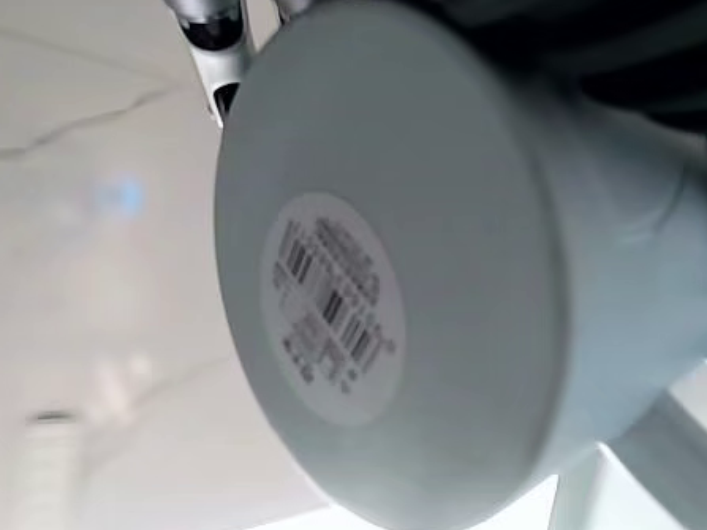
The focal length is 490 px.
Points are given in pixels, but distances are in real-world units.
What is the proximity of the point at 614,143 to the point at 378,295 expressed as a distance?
0.037 m

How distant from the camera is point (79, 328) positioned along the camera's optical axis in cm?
70.3

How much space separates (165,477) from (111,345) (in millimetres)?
242

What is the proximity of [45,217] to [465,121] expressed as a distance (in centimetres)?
72.4

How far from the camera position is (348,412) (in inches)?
3.29

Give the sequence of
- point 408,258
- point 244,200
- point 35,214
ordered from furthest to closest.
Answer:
point 35,214 → point 244,200 → point 408,258

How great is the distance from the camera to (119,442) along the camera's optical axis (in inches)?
29.90

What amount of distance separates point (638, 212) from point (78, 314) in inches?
29.92

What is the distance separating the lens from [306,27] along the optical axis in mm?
75

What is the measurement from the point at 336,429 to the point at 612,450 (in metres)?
0.048

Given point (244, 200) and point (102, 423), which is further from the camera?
point (102, 423)

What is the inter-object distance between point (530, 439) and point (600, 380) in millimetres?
12

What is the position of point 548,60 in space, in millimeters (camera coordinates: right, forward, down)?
(22, 55, -23)

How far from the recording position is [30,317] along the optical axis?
2.206ft

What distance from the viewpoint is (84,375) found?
0.717 m

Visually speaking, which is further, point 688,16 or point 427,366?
point 427,366

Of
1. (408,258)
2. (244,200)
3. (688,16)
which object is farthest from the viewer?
(244,200)

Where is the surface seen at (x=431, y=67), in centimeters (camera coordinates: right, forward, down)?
(0.9, 6.0, -2.4)

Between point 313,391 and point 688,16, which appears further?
point 313,391

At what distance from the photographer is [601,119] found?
0.059m

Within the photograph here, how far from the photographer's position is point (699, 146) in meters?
0.070

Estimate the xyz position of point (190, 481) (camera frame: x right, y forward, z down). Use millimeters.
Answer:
(-266, 829, 357)

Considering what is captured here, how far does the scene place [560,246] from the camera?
2.08 inches
